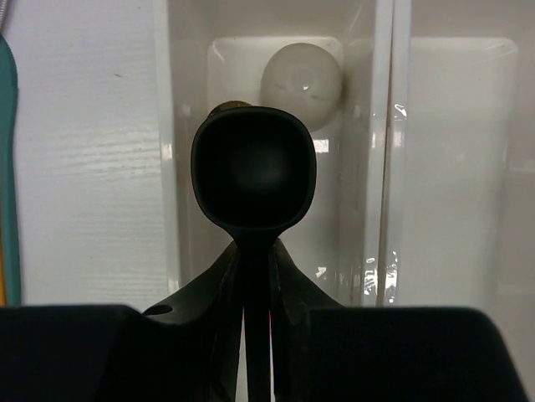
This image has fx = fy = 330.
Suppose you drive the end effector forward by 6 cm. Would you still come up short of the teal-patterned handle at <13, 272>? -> no
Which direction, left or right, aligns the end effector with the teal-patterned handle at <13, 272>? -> left
